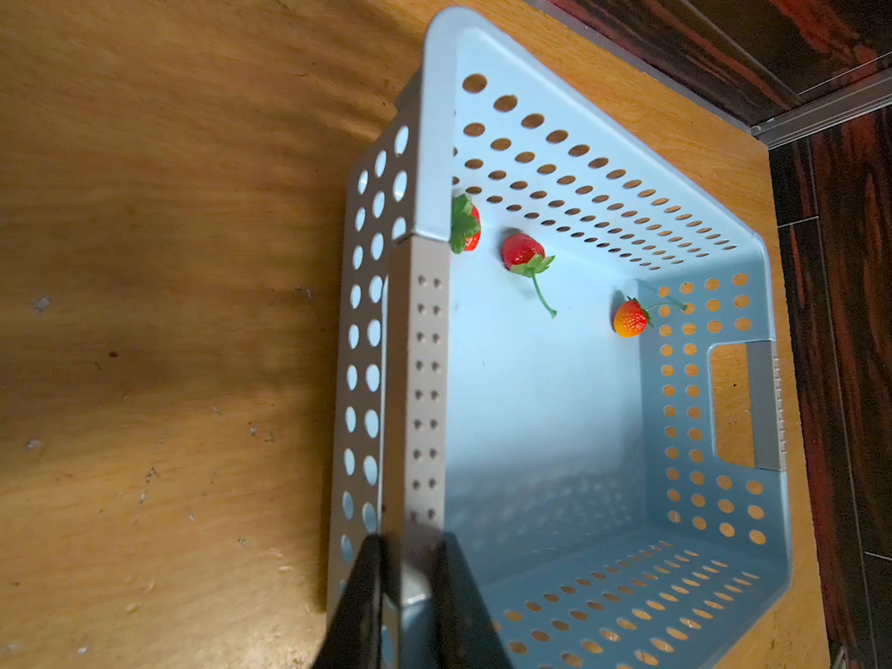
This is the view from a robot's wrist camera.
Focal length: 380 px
In the image from the wrist camera, what shift lines the gripper up on the red strawberry at 525,258? Use cm.
7.6 centimeters to the right and 2.6 centimeters up should do it.

left or right of the jaws: the basket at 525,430
It's right for the basket.

Going 10 centimeters along the direction the fingers point: short of the red strawberry at 525,258 still? Reply YES or NO.
YES

